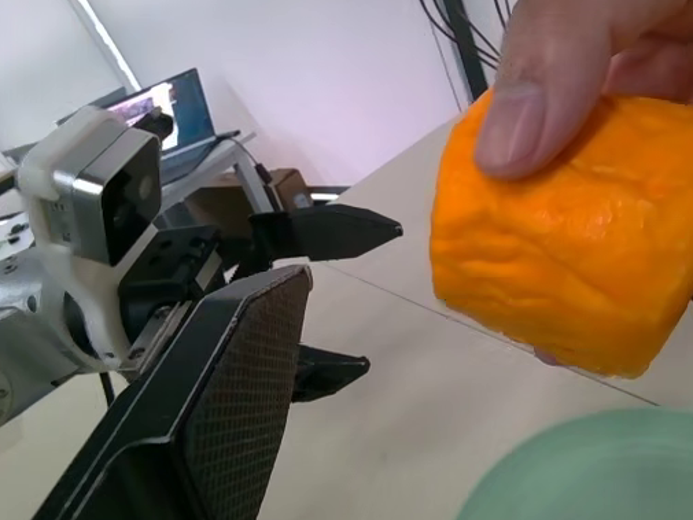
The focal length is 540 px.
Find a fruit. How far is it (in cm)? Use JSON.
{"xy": [581, 249], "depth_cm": 9.8}
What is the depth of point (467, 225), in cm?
10.6
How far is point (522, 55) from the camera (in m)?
0.093
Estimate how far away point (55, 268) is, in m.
0.206
